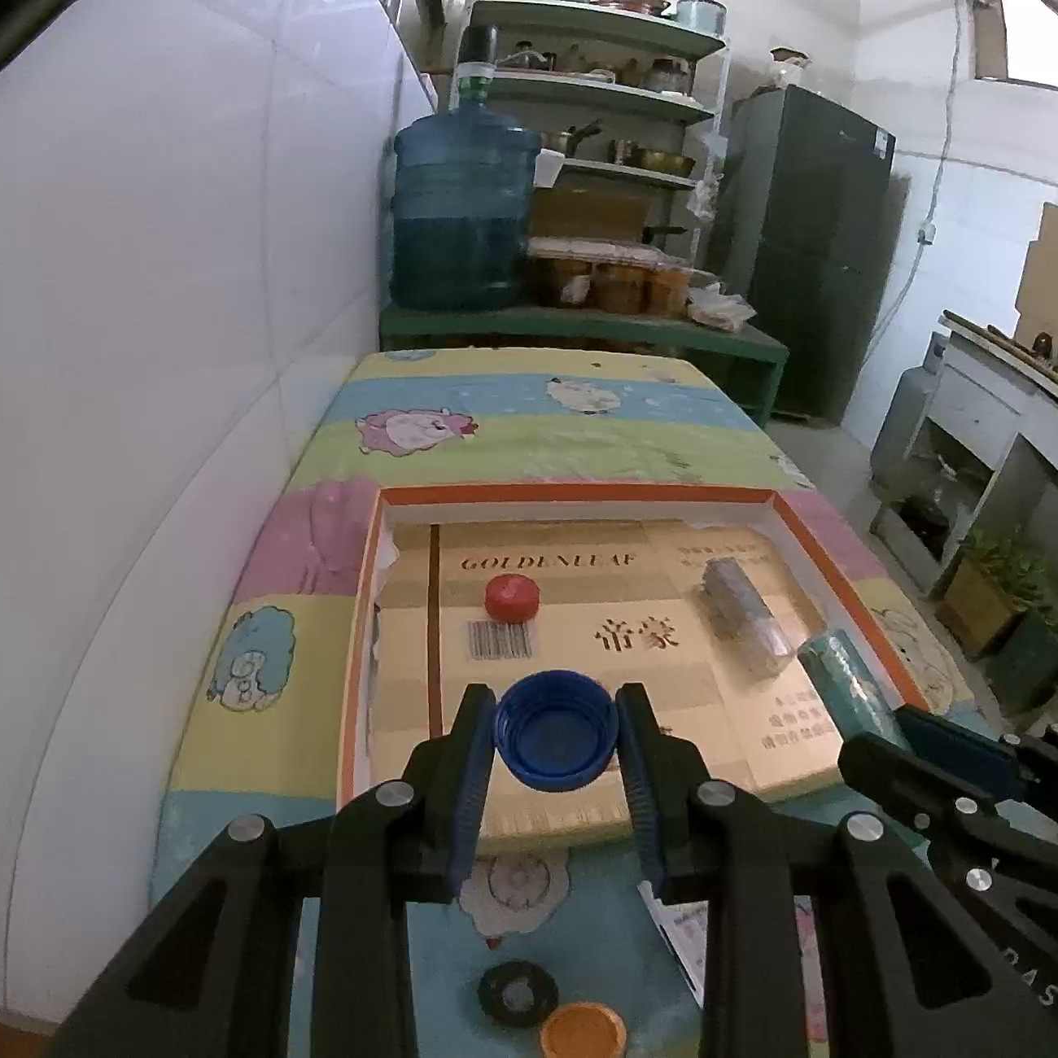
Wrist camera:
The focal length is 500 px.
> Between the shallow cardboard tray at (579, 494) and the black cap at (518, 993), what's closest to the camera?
the black cap
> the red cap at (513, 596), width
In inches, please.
1.2 in
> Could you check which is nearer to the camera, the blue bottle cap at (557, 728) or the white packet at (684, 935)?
the blue bottle cap
